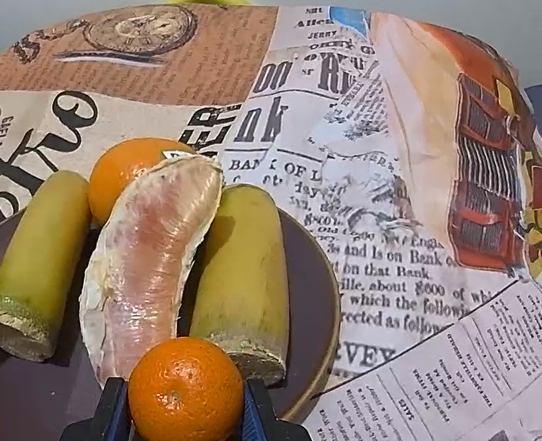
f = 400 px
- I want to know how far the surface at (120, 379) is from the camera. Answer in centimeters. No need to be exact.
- The camera is 10 cm from the surface at (120, 379).
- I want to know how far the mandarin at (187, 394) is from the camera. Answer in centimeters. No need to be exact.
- The camera is 9 cm from the mandarin at (187, 394).
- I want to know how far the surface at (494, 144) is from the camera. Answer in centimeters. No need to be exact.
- The camera is 29 cm from the surface at (494, 144).
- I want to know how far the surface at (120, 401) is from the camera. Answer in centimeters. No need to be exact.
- The camera is 9 cm from the surface at (120, 401).
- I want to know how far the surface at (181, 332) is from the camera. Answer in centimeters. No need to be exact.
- The camera is 15 cm from the surface at (181, 332).
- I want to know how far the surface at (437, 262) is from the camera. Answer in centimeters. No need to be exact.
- The camera is 20 cm from the surface at (437, 262).
